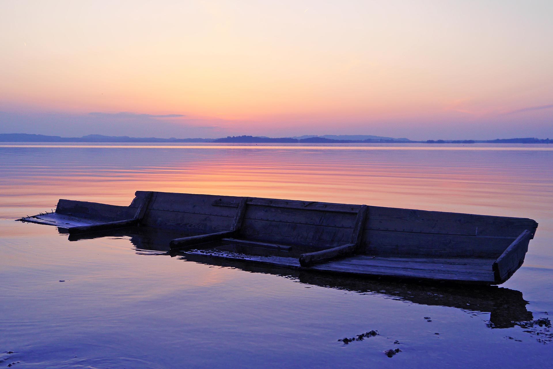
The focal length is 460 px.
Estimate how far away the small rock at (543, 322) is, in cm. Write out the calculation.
Edge pixels: (533, 322), (550, 323)
True size ≈ 22.0 cm
Apparent size = √((550 − 533)² + (323 − 322)²) = 17 px
Distance from the camera = focal length × true size ÷ apparent size = 460 × 22.0 ÷ 17 = 595.3 cm
